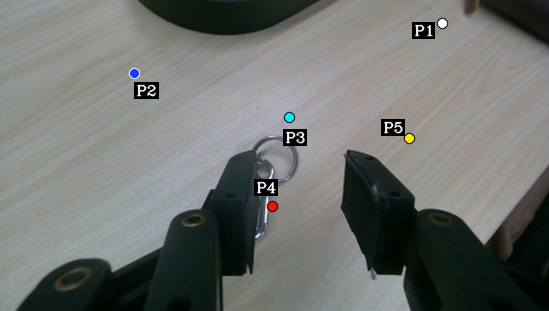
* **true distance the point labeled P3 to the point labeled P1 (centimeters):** 15.9
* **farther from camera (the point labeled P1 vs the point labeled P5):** point labeled P1
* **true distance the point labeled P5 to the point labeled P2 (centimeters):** 18.7
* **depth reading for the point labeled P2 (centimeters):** 17.4
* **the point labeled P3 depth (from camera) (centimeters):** 18.4
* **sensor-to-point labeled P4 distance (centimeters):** 16.6
